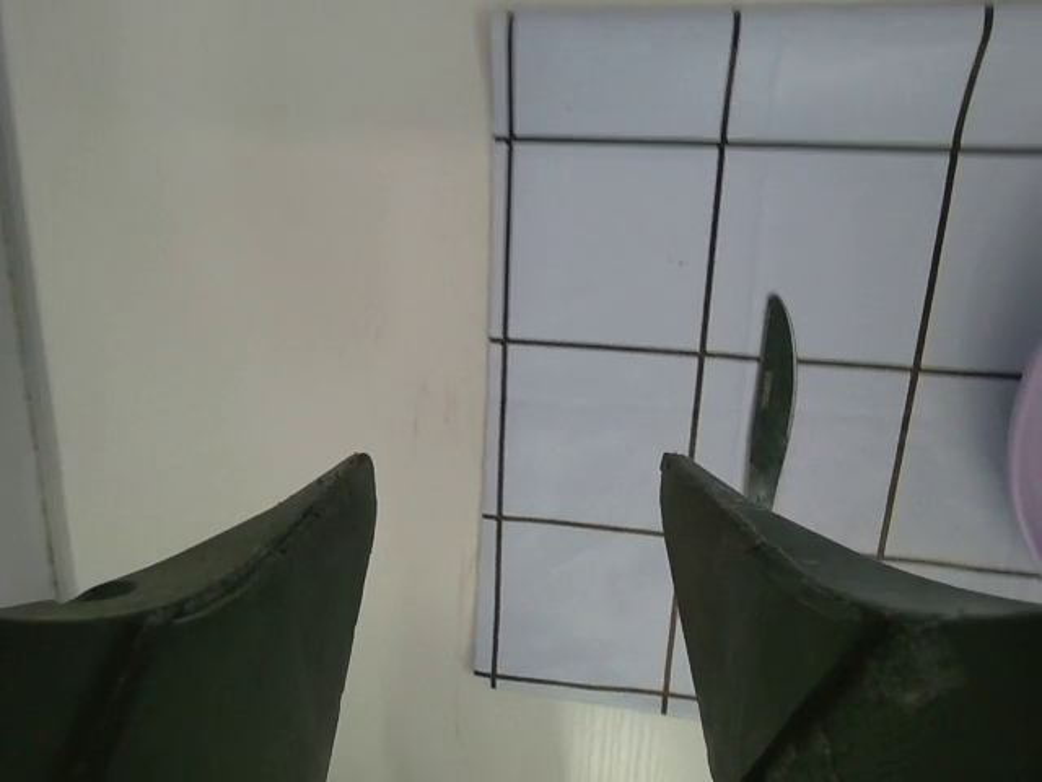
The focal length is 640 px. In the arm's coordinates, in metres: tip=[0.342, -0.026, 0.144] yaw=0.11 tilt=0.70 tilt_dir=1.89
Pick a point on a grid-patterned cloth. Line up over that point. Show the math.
Grid-patterned cloth: pixel (700, 162)
Spot straight below the gripper: (572, 376)
Error right in the picture ~ 0.051 m
Error up in the picture ~ 0.086 m
Picture right, in the arm's axes = (cos(yaw), sin(yaw)) = (cos(0.11), sin(0.11)) = (0.994, 0.110)
Picture up, in the arm's axes = (-sin(yaw), cos(yaw)) = (-0.110, 0.994)
Move = error right * picture right + error up * picture up = 0.051 * (0.994, 0.110) + 0.086 * (-0.110, 0.994) = (0.041, 0.091) m
Target = tip + move = (0.342, -0.026) + (0.041, 0.091) = (0.383, 0.065) m
Length of the move = sqrt(0.041**2 + 0.091**2) = 0.100 m
Lined up to begin with (within 0.02 m)? 0.100 >= 0.02, so no
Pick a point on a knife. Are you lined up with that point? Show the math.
Knife: pixel (775, 382)
Spot straight below the gripper: (572, 376)
Error right in the picture ~ 0.083 m
Error up in the picture ~ -0.001 m
Picture right, in the arm's axes = (cos(yaw), sin(yaw)) = (cos(0.11), sin(0.11)) = (0.994, 0.110)
Picture up, in the arm's axes = (-sin(yaw), cos(yaw)) = (-0.110, 0.994)
Move = error right * picture right + error up * picture up = 0.083 * (0.994, 0.110) + (-0.001) * (-0.110, 0.994) = (0.083, 0.008) m
Target = tip + move = (0.342, -0.026) + (0.083, 0.008) = (0.425, -0.018) m
Length of the move = sqrt(0.083**2 + 0.008**2) = 0.083 m
Lined up (within 0.02 m)? 0.083 >= 0.02, so no
